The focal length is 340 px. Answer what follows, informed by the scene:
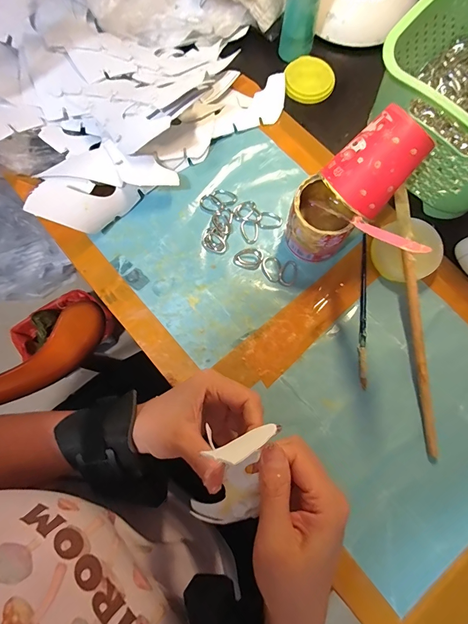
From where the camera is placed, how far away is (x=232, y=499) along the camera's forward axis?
0.781 ft

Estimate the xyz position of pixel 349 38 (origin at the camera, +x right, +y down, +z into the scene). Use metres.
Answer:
(0.146, -0.345, 0.429)

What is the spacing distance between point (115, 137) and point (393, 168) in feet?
0.928

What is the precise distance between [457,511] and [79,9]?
693 mm

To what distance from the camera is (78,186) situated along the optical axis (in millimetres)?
364

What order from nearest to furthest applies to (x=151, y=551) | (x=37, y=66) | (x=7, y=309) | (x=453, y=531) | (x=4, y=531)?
1. (x=4, y=531)
2. (x=151, y=551)
3. (x=453, y=531)
4. (x=37, y=66)
5. (x=7, y=309)

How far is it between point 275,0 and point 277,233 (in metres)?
0.278

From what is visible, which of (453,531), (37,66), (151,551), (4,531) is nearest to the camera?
(4,531)

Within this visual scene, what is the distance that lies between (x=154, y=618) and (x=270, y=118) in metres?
0.488

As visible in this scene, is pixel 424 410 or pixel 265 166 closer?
pixel 424 410

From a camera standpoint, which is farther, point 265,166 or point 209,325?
point 265,166

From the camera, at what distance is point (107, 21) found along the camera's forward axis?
40.4cm

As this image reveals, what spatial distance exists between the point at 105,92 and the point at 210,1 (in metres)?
0.176

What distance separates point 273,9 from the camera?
40.8 cm

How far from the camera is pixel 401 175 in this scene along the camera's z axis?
0.918ft

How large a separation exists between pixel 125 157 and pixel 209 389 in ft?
0.872

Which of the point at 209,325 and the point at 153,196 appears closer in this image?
the point at 209,325

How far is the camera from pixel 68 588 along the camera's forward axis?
0.662 ft

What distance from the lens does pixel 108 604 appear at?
0.210 m

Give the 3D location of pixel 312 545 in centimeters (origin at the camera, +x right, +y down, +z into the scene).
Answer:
(4.8, 14.2, 20.6)

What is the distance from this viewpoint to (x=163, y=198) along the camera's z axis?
40.3 cm

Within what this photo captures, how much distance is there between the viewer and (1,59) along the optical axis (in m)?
0.400

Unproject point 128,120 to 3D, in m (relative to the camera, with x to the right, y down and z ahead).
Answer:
(-0.113, -0.205, 0.363)
